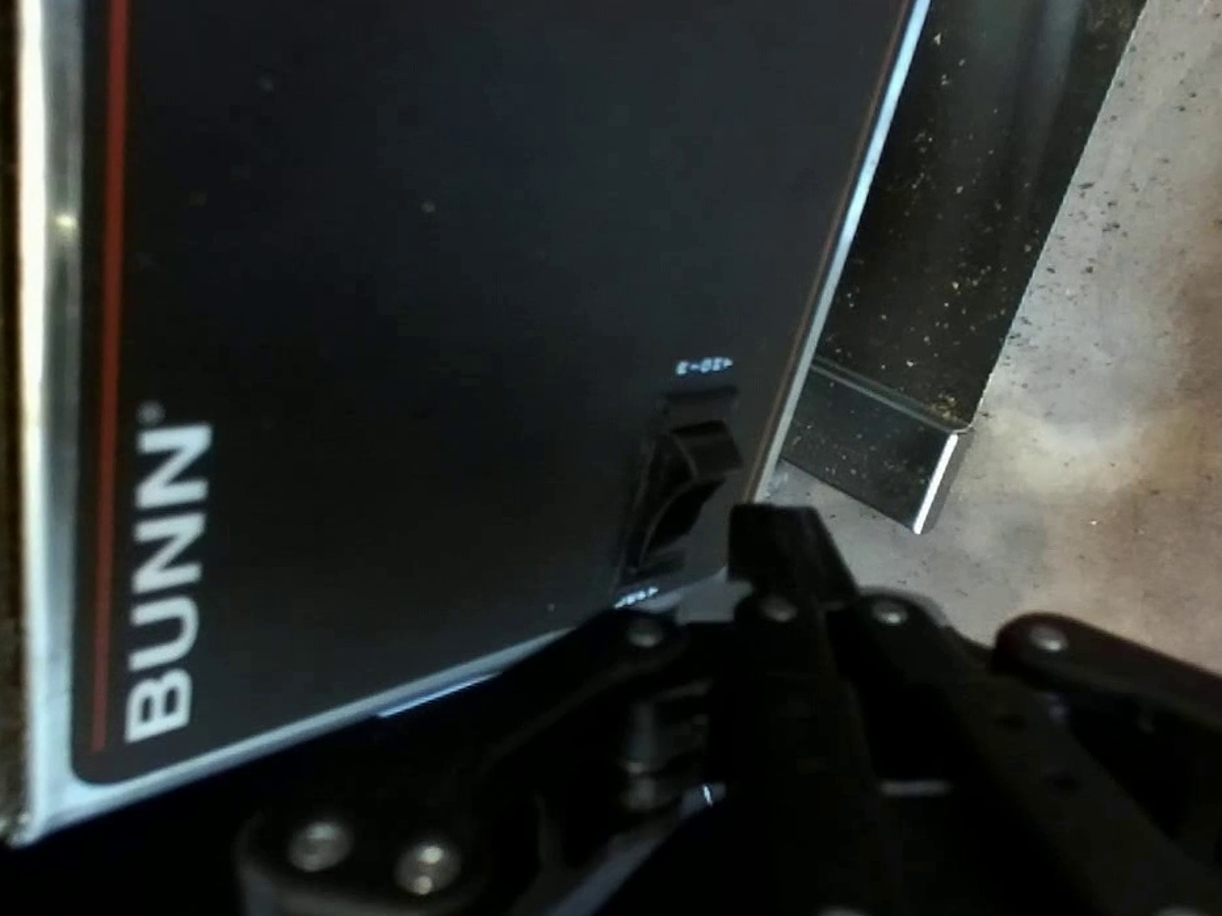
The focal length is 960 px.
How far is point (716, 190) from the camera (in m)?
0.163
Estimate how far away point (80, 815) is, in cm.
13.0
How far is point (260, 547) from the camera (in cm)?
12.9
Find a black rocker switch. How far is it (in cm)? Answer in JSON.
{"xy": [697, 457], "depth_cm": 18.3}
